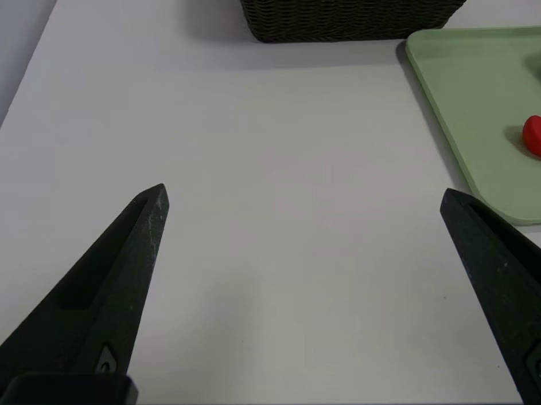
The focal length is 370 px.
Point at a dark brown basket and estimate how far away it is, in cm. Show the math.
Location: (284, 20)
Endpoints: (247, 21), (446, 21)
Apparent size = 446 - 247 = 199 px
True size ~ 23.1 cm
Distance = focal length * true size / apparent size = 370 * 23.1 / 199 = 42.9 cm
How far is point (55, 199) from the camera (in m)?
0.308
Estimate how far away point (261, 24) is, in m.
0.408
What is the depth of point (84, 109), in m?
0.369
